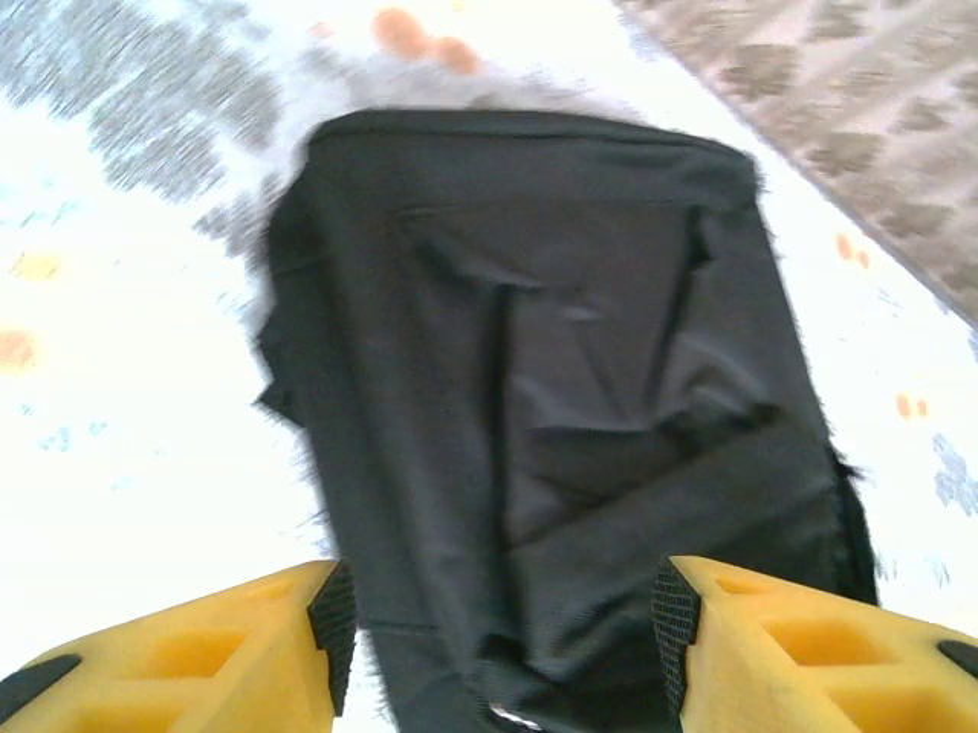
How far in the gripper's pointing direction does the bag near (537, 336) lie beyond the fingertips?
170 mm
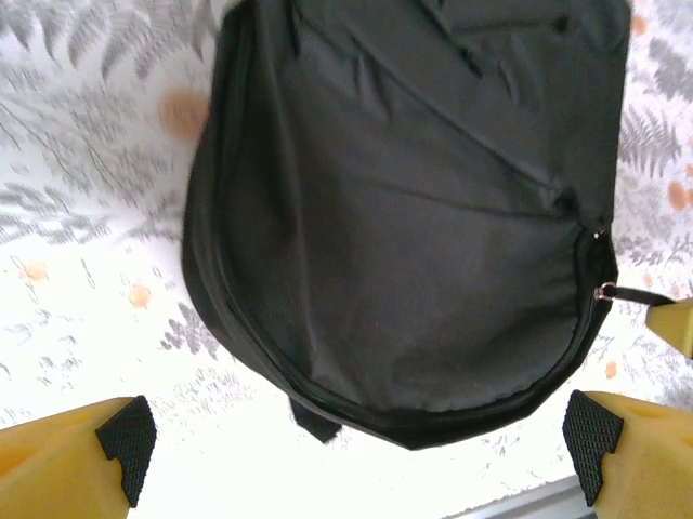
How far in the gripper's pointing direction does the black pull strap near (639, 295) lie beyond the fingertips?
198 mm
